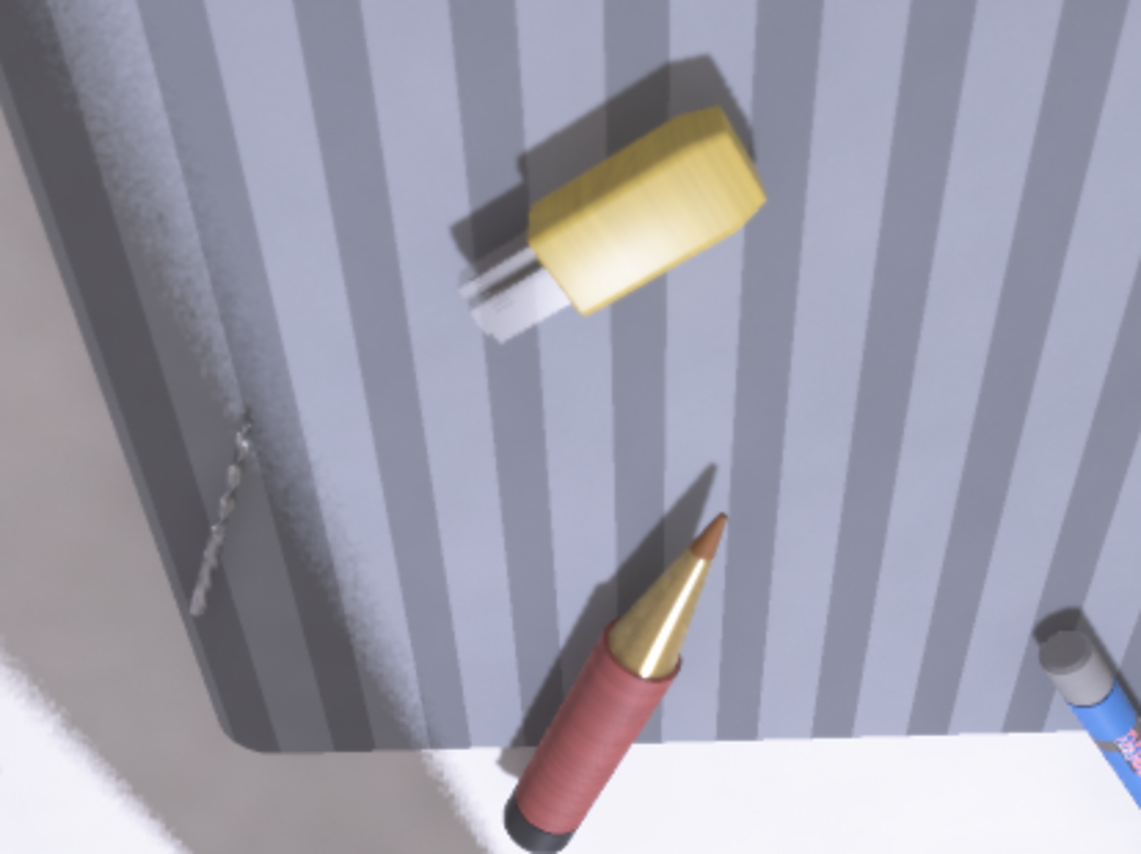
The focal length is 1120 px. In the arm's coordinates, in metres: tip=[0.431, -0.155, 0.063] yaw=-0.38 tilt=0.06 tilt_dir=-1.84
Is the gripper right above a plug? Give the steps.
Plug: at (618, 224)
Spot straight below the gripper: (595, 158)
Error right in the picture ~ 0.003 m
Error up in the picture ~ -0.005 m
Picture right, in the arm's axes = (cos(yaw), sin(yaw)) = (cos(-0.38), sin(-0.38)) = (0.929, -0.371)
Picture up, in the arm's axes = (-sin(yaw), cos(yaw)) = (0.371, 0.929)
Move = error right * picture right + error up * picture up = 0.003 * (0.929, -0.371) + (-0.005) * (0.371, 0.929) = (0.001, -0.006) m
Goal = tip + move = (0.431, -0.155) + (0.001, -0.006) = (0.432, -0.161) m
Distance to move = sqrt(0.001**2 + (-0.006)**2) = 0.006 m
Lined up (within 0.02 m)? 0.006 < 0.02, so yes
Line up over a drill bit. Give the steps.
Drill bit: at (221, 522)
Spot straight below the gripper: (595, 158)
Error right in the picture ~ -0.072 m
Error up in the picture ~ -0.070 m
Picture right, in the arm's axes = (cos(yaw), sin(yaw)) = (cos(-0.38), sin(-0.38)) = (0.929, -0.371)
Picture up, in the arm's axes = (-sin(yaw), cos(yaw)) = (0.371, 0.929)
Move = error right * picture right + error up * picture up = -0.072 * (0.929, -0.371) + (-0.070) * (0.371, 0.929) = (-0.093, -0.038) m
Goal = tip + move = (0.431, -0.155) + (-0.093, -0.038) = (0.338, -0.193) m
Distance to move = sqrt((-0.093)**2 + (-0.038)**2) = 0.100 m
Lined up before moving (within 0.02 m)? 0.100 >= 0.02, so no
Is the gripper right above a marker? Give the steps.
Marker: at (610, 703)
Spot straight below the gripper: (595, 158)
Error right in the picture ~ 0.001 m
Error up in the picture ~ -0.108 m
Picture right, in the arm's axes = (cos(yaw), sin(yaw)) = (cos(-0.38), sin(-0.38)) = (0.929, -0.371)
Picture up, in the arm's axes = (-sin(yaw), cos(yaw)) = (0.371, 0.929)
Move = error right * picture right + error up * picture up = 0.001 * (0.929, -0.371) + (-0.108) * (0.371, 0.929) = (-0.039, -0.101) m
Goal = tip + move = (0.431, -0.155) + (-0.039, -0.101) = (0.392, -0.256) m
Distance to move = sqrt((-0.039)**2 + (-0.101)**2) = 0.108 m
Lined up (within 0.02 m)? 0.108 >= 0.02, so no
